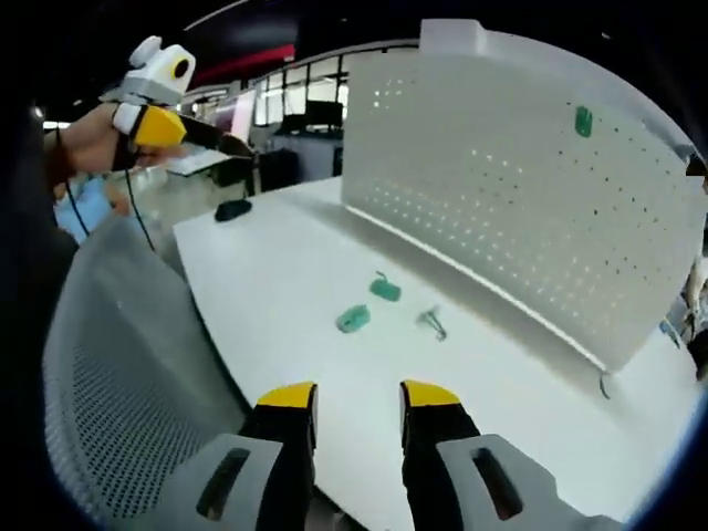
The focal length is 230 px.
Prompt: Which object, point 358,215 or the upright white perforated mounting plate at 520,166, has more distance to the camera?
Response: point 358,215

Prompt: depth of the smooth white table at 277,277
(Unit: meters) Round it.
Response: 0.34

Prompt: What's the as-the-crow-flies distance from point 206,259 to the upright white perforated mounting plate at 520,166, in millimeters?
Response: 530

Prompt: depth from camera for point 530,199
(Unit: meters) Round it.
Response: 0.26

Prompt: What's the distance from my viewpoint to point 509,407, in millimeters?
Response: 194

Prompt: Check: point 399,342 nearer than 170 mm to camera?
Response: no

